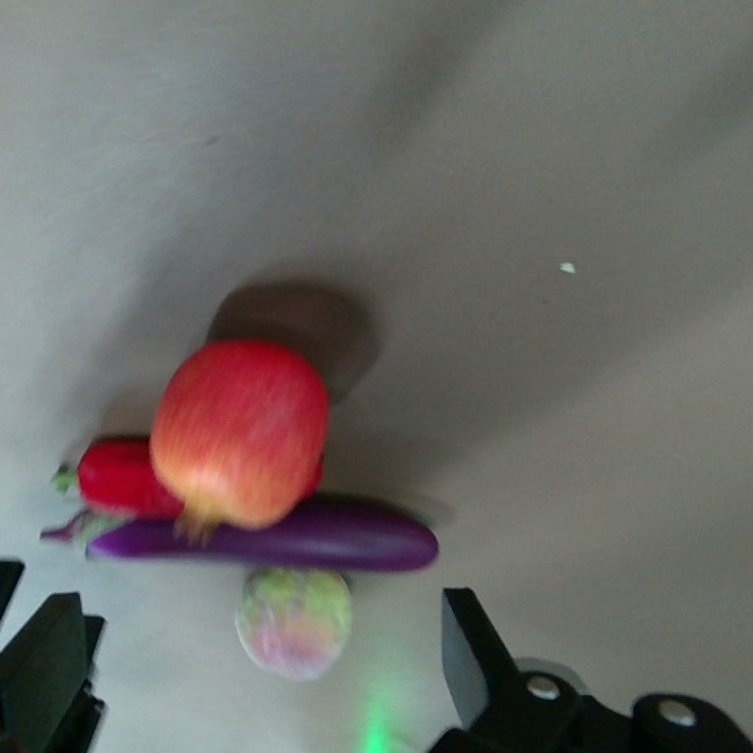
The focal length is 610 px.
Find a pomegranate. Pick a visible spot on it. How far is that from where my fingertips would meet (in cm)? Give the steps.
Where the fingertips would meet: pixel (263, 600), depth ≈ 16.4 cm
Pomegranate: pixel (239, 432), depth ≈ 23.3 cm
Ahead = object depth - fingertip depth = 23.3 - 16.4 = 6.9 cm
Right of the fingertips ≈ -1.4 cm
Down from the fingertips ≈ -3.9 cm
Distance = √(ahead² + right² + down²) = √(6.9² + (-1.4)² + (-3.9)²) = 8.0 cm
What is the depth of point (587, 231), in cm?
22.0
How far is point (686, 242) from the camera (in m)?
0.22
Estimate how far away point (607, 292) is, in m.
0.24
